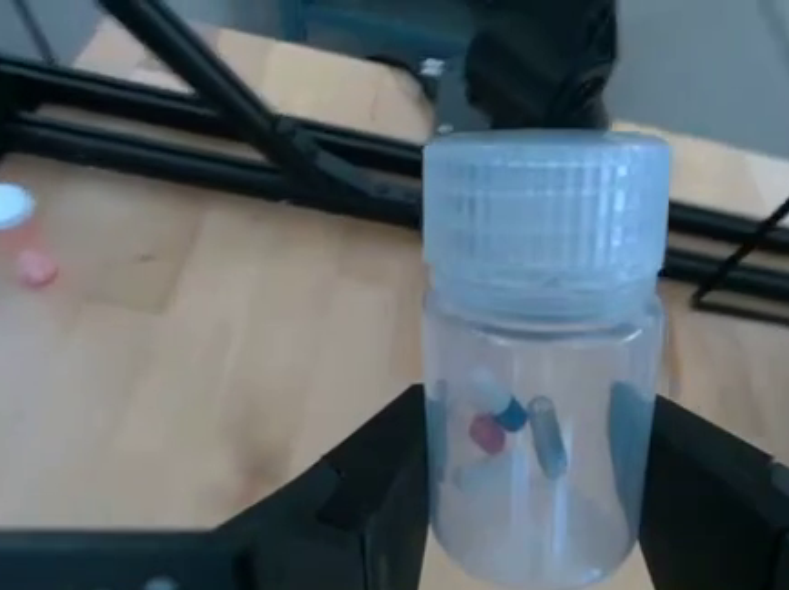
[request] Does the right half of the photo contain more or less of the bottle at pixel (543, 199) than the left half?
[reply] More.
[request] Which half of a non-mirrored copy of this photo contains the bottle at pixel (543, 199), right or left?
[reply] Right.
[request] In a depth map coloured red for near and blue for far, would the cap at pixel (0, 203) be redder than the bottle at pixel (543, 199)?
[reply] No.
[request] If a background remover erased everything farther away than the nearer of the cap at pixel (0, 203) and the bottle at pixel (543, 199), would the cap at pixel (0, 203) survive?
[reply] No.
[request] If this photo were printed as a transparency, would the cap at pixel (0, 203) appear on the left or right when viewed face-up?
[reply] Left.
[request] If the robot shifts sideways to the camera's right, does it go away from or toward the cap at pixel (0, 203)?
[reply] Away from.
